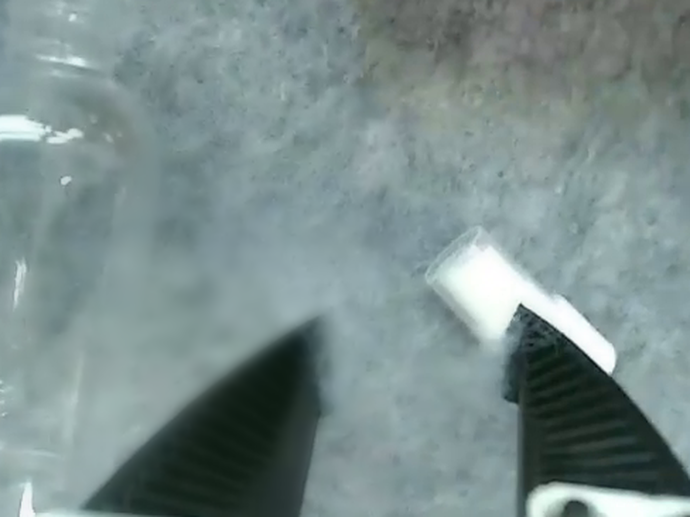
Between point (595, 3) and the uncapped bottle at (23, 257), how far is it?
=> As the crow flies, the uncapped bottle at (23, 257) to point (595, 3) is 13.9 centimetres.
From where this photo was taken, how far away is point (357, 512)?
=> From the lens, point (357, 512) is about 16.3 centimetres away.
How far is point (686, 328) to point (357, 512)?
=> Point (686, 328) and point (357, 512) are 9.2 centimetres apart.
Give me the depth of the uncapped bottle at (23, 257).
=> The distance between the lens and the uncapped bottle at (23, 257) is 14.8 centimetres.
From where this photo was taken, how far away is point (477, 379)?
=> From where the picture was taken, point (477, 379) is about 15.5 centimetres away.
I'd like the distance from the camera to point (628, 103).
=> Seen from the camera, point (628, 103) lies at a depth of 14.0 centimetres.
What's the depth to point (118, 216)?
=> The estimated depth of point (118, 216) from the camera is 14.6 centimetres.
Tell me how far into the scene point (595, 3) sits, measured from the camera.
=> In this image, the depth of point (595, 3) is roughly 13.5 centimetres.
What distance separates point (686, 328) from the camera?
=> From the lens, point (686, 328) is about 15.2 centimetres away.
